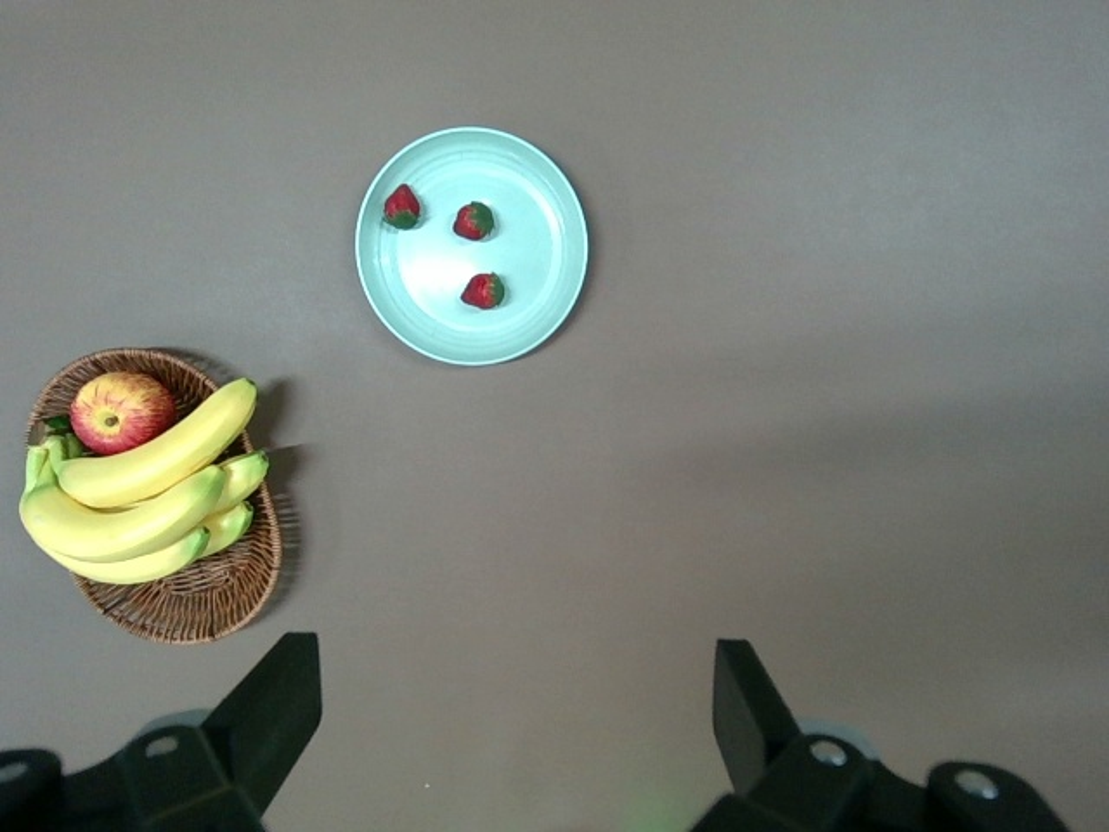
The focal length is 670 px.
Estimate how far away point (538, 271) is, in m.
0.59
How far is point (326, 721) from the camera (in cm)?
67.5
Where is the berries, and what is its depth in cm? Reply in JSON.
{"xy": [401, 207], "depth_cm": 56.4}
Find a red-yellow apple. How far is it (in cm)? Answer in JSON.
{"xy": [116, 409], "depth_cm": 55.2}
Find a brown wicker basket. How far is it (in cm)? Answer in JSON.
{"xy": [191, 605], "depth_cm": 63.9}
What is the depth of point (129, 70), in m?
0.57
